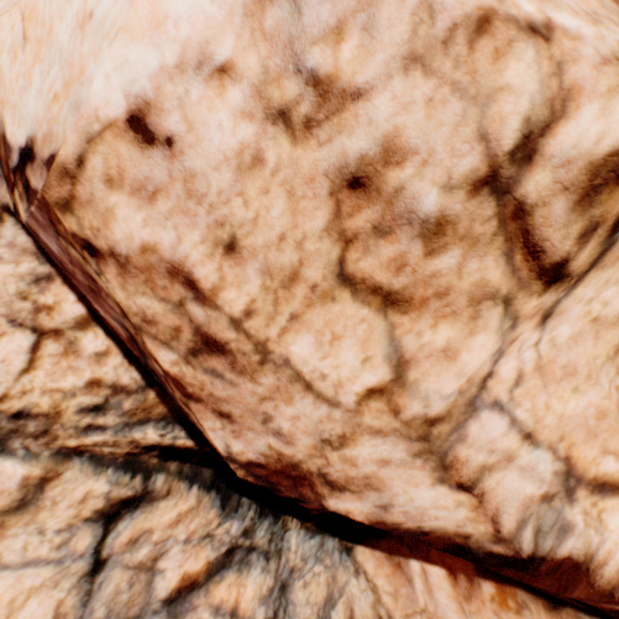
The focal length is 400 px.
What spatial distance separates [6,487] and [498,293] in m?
7.85

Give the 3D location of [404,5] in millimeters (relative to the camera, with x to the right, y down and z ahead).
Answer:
(683, -2197, 2804)

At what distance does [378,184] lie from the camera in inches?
127

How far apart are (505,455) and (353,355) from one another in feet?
6.71

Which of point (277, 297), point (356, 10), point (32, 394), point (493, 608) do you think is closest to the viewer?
point (356, 10)

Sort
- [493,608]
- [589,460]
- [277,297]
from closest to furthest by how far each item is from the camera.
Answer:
[277,297]
[589,460]
[493,608]

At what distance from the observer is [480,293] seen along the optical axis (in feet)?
11.6

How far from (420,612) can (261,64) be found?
11.3 metres

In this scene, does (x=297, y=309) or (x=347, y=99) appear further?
(x=297, y=309)

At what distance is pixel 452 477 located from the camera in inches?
171

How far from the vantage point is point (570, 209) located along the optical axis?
3212mm

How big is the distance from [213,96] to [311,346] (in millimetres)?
2354

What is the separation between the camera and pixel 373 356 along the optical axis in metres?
3.88

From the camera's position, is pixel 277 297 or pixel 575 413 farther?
pixel 575 413

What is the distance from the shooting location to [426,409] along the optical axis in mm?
4088

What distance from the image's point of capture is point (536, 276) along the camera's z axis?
3.45m

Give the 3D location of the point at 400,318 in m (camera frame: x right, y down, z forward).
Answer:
(0.84, 0.07, 3.70)

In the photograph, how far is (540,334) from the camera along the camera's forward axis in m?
3.99

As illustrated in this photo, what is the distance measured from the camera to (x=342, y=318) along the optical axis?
3742 mm

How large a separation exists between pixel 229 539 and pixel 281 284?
299 inches

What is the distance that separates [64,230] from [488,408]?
4.62 metres

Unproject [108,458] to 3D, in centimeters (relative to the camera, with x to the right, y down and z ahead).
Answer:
(-369, 272, 720)

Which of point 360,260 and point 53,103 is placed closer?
point 360,260
